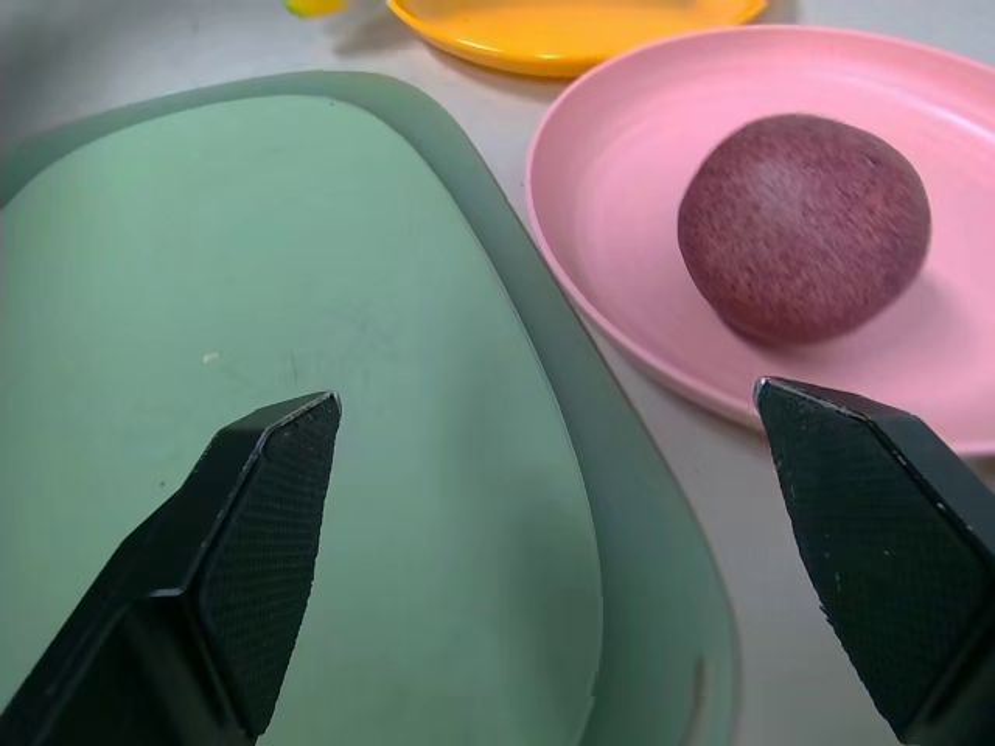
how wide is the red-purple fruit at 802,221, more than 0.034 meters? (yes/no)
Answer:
yes
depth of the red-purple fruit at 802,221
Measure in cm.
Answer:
14.9 centimeters
